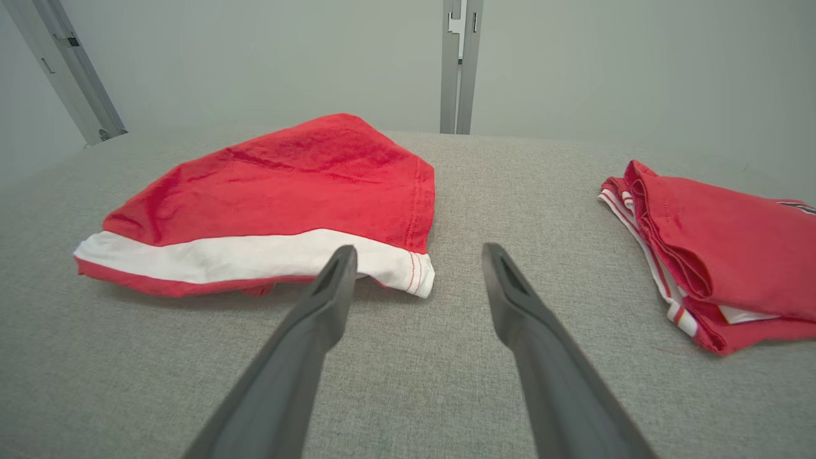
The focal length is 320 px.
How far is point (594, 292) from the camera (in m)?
0.226
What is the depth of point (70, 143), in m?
0.780
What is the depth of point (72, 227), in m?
0.306
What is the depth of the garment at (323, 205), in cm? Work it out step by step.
Real span ≈ 24.9 cm
Edge pixels: (124, 204), (433, 206)
Span in the image = √((433 - 124)² + (206 - 204)²) = 309 px
Depth = focal length · real span / span in the image = 320 · 24.9 / 309 = 25.8 cm
